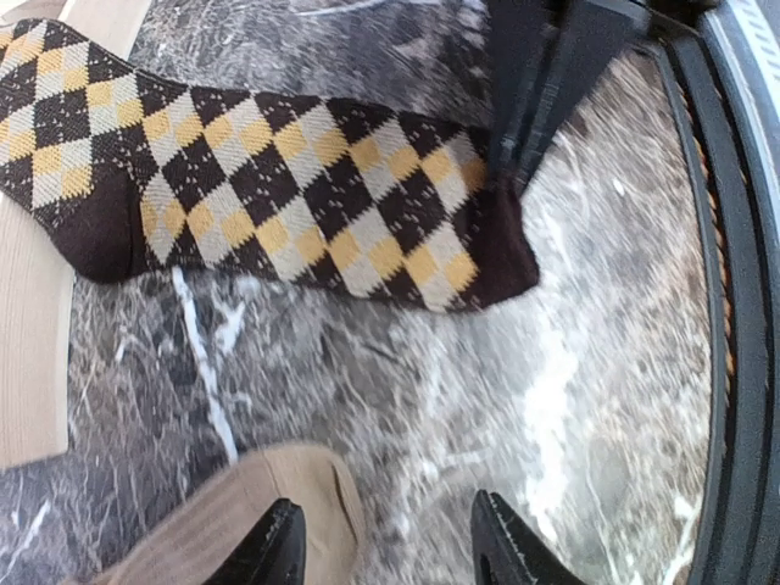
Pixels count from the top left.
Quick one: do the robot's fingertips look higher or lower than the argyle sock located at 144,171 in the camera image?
lower

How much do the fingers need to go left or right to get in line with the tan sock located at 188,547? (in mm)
left 71mm

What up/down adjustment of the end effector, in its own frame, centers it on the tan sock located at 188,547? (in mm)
down 45mm

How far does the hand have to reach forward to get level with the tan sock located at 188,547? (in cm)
1.0cm

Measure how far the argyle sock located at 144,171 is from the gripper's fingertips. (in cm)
15.3cm

